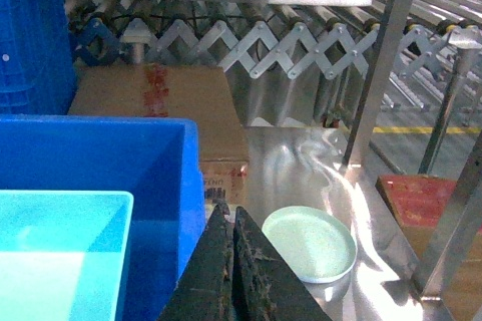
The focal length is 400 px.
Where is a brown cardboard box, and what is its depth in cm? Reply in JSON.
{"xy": [156, 100], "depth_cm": 92.9}
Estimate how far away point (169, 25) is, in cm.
108.3
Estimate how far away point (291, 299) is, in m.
0.069
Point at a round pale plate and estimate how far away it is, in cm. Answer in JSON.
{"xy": [312, 241], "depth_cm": 80.4}
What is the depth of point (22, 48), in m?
0.644
